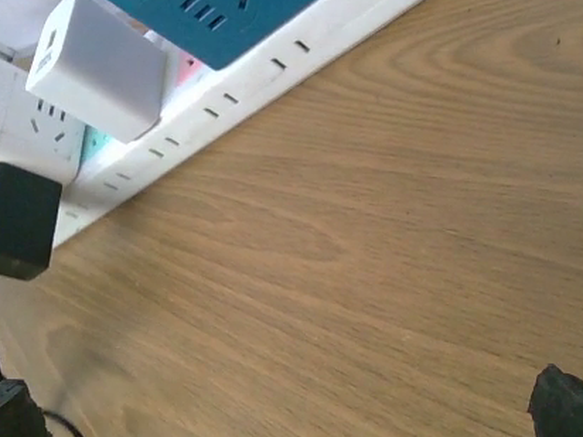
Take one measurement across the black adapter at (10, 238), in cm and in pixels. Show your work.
True size ≈ 5.5 cm
Edge pixels: (1, 275), (27, 172)
Size in pixels = √((27 − 1)² + (275 − 172)²) = 106 px
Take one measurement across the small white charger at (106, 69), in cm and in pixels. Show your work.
True size ≈ 6.0 cm
Edge pixels: (42, 33), (160, 100)
Size in pixels = √((160 − 42)² + (100 − 33)²) = 136 px
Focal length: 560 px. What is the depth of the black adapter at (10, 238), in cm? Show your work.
Distance = focal length × true size ÷ size in pixels = 560 × 5.5 ÷ 106 = 29.1 cm
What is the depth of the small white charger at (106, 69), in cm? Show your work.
Distance = focal length × true size ÷ size in pixels = 560 × 6.0 ÷ 136 = 24.7 cm
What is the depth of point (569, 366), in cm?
12.4
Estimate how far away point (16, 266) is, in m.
0.266
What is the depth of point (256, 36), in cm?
20.5
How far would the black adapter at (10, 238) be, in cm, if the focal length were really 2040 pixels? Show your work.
Distance = focal length × true size ÷ size in pixels = 2040 × 5.5 ÷ 106 = 105.8 cm
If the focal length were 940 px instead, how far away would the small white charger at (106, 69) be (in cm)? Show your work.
Distance = focal length × true size ÷ size in pixels = 940 × 6.0 ÷ 136 = 41.5 cm
